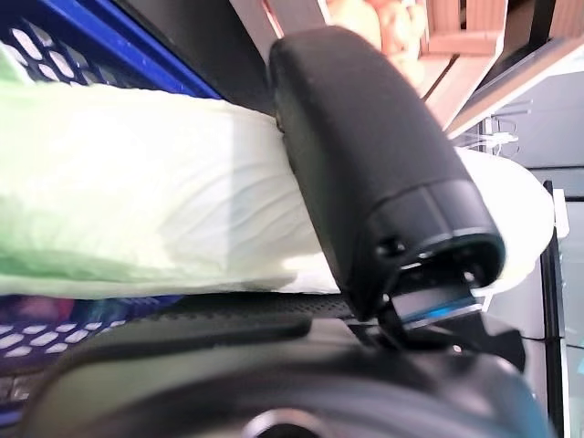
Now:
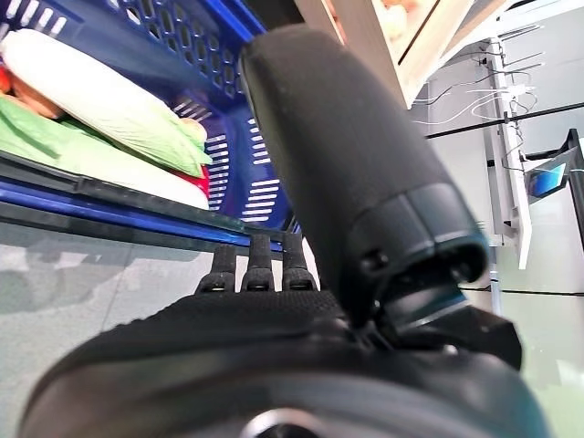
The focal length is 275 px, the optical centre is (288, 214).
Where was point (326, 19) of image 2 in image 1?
hidden
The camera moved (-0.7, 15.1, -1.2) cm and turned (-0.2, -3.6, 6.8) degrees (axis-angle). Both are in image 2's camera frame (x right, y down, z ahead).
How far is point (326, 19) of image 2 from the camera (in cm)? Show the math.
Match in image 1: hidden, so can't triangulate
Estimated depth ≈ 35.6 cm
